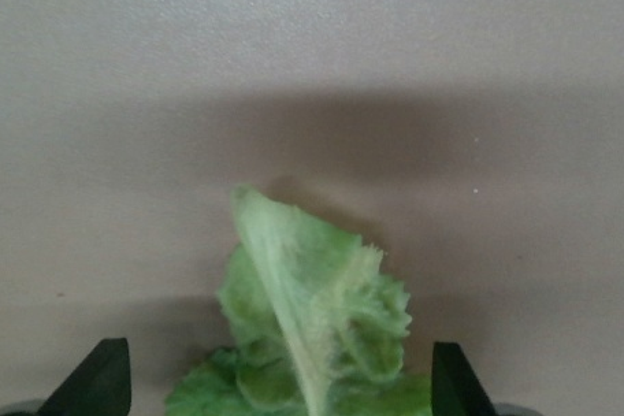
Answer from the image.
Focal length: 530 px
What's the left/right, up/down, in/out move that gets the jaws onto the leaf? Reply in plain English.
0.3 inches to the right, 0.7 inches down and 0.1 inches forward in the hand's frame.
